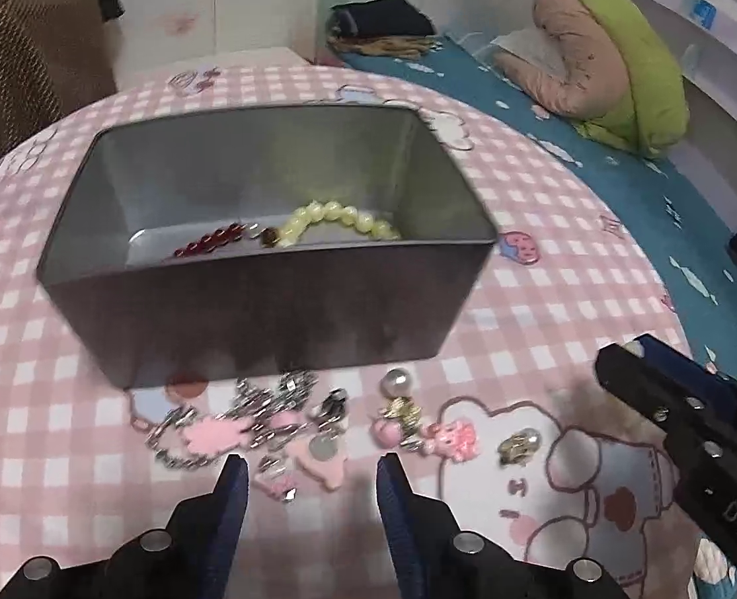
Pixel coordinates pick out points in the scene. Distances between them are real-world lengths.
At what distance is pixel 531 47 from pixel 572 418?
150.8 cm

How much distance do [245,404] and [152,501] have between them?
52 millimetres

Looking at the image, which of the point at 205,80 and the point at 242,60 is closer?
the point at 205,80

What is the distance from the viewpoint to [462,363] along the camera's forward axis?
0.576 feet

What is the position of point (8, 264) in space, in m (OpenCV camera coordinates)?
(-0.208, -0.031, 0.171)

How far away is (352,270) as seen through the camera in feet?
0.389

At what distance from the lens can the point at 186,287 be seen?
0.108m

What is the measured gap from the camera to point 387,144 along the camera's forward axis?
0.624 feet

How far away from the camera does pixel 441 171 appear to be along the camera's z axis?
0.523 feet

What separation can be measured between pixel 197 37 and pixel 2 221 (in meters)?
1.362

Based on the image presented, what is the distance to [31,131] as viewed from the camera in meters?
0.509

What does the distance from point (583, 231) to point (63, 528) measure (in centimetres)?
33.9

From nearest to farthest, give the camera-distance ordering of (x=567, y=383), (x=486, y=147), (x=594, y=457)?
(x=594, y=457)
(x=567, y=383)
(x=486, y=147)

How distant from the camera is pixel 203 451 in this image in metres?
0.133

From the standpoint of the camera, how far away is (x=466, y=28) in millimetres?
1471

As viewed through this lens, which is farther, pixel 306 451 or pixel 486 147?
pixel 486 147

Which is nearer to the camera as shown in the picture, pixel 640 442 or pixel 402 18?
pixel 640 442

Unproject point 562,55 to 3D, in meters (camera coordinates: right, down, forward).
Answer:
(0.688, -0.863, 1.119)

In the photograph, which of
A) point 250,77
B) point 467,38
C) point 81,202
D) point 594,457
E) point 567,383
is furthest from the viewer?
point 467,38

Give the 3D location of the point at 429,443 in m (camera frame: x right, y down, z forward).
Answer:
(0.024, 0.053, 0.146)

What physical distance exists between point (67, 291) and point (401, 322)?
11.1 cm

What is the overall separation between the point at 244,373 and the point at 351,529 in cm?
7.2

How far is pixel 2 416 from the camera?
120mm
